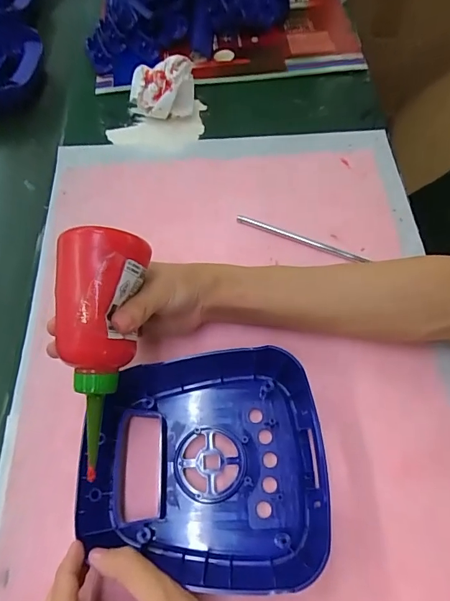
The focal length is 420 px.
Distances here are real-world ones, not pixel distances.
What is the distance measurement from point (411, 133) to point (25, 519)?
1380 mm

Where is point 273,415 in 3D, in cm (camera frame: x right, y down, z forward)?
(4.0, 9.6, 34.8)

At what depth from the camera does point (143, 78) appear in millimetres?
515

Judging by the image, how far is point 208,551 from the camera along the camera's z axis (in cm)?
30.4

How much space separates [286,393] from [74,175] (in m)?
0.339

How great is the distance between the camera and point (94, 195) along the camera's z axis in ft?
1.525

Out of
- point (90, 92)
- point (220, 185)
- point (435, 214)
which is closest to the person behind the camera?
point (220, 185)

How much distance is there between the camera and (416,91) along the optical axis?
1152 mm

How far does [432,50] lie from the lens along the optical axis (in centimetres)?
107.1

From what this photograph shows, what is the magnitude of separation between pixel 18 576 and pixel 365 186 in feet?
1.602

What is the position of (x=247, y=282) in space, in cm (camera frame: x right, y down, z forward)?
(2.0, -1.5, 36.8)

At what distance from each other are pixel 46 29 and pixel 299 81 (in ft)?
1.287

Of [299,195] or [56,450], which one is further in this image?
[299,195]

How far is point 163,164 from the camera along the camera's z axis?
477 millimetres

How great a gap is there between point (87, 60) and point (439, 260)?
54.0cm

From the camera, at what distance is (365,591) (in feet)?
1.023

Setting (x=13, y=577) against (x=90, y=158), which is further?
(x=90, y=158)

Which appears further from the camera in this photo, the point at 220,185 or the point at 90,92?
the point at 90,92

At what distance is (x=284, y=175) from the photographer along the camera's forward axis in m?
0.487

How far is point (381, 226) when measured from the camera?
1.519 feet

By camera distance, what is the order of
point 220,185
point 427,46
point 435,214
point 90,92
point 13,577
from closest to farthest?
point 13,577, point 220,185, point 90,92, point 427,46, point 435,214

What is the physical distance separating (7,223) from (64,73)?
10.15 inches

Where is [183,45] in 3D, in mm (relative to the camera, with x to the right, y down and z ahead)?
(-56, -345, 572)
